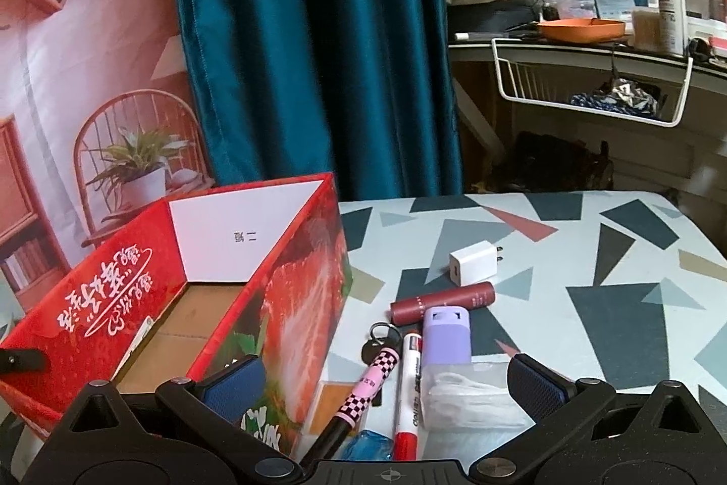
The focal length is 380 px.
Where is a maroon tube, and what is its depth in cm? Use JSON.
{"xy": [442, 299], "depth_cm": 37.0}
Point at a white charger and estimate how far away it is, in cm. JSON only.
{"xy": [474, 263], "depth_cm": 40.6}
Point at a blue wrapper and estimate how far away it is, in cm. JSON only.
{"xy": [368, 445], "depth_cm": 25.3}
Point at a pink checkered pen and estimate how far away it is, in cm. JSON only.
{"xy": [365, 387], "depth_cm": 29.2}
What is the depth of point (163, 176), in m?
1.02
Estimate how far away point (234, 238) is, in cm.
43.3
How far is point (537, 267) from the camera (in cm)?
43.3
